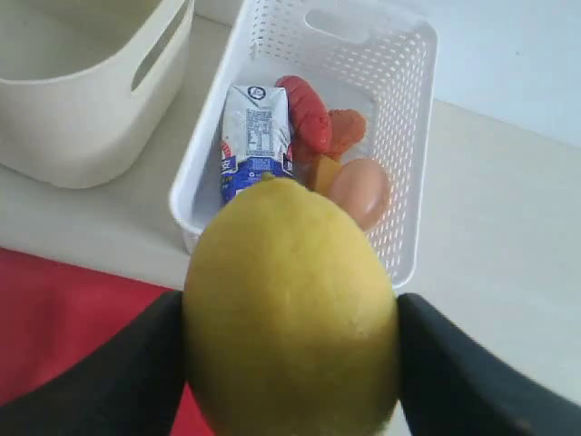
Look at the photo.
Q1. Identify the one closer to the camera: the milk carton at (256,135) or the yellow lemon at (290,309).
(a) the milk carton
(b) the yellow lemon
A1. (b) the yellow lemon

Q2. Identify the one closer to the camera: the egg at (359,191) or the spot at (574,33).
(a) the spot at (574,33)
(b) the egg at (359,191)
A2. (b) the egg at (359,191)

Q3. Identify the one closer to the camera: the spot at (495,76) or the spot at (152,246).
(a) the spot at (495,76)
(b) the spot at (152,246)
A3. (b) the spot at (152,246)

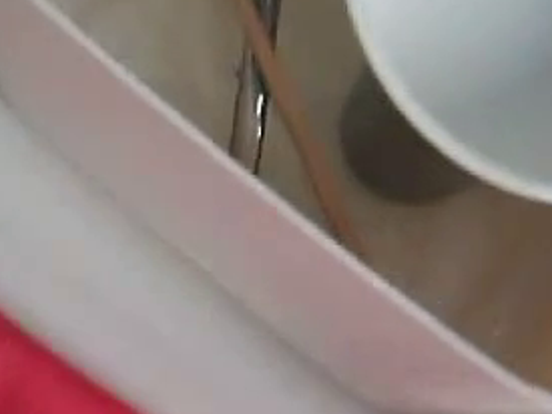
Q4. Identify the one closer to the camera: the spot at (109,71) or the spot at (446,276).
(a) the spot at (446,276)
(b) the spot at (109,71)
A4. (b) the spot at (109,71)

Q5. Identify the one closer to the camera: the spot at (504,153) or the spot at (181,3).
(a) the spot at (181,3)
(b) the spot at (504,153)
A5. (b) the spot at (504,153)

